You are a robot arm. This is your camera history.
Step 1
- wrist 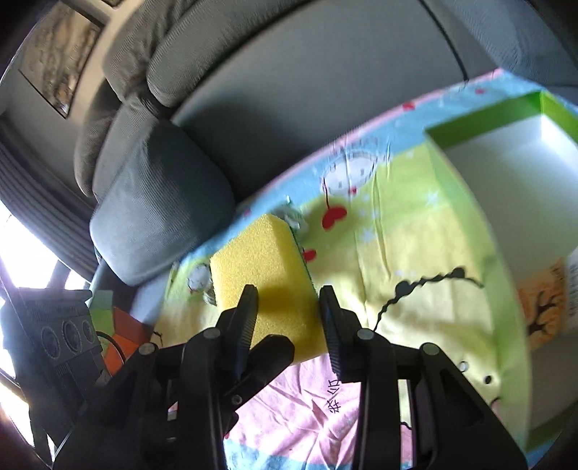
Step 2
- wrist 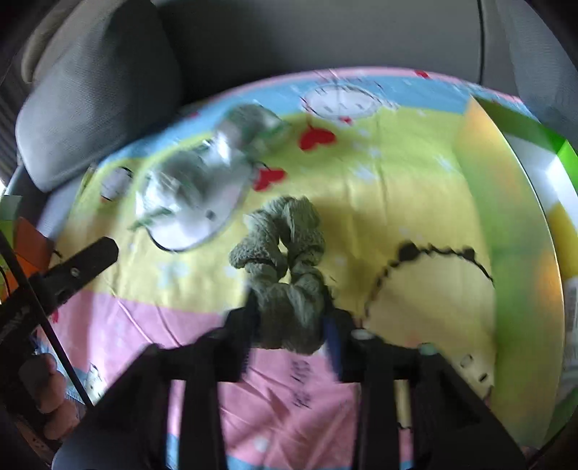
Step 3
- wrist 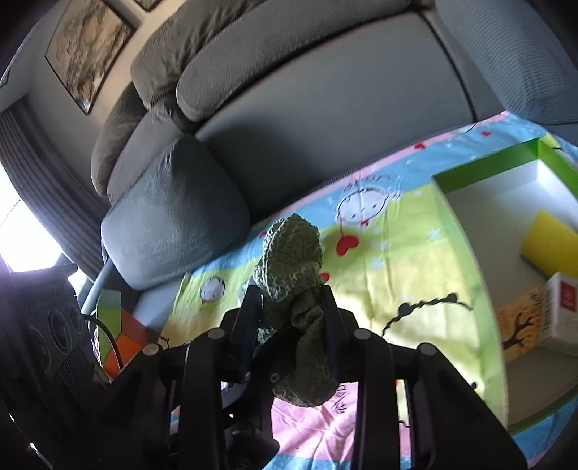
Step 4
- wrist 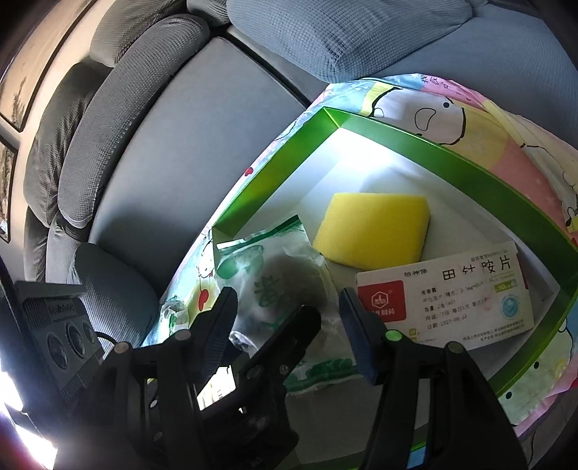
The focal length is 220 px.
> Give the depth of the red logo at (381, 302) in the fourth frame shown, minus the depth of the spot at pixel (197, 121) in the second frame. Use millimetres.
-191
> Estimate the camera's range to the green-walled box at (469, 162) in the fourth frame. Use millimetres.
80
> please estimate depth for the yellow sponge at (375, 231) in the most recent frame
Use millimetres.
151
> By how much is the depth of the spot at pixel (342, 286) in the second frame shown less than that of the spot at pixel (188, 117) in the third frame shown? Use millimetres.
361
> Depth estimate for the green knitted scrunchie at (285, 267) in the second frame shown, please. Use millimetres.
122
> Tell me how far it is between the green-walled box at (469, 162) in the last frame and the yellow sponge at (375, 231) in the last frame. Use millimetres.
84
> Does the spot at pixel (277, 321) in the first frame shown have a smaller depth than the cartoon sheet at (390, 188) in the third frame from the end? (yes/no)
Yes.
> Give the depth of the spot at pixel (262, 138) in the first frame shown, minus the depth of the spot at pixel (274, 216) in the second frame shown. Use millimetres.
365
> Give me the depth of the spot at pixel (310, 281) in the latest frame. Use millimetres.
111
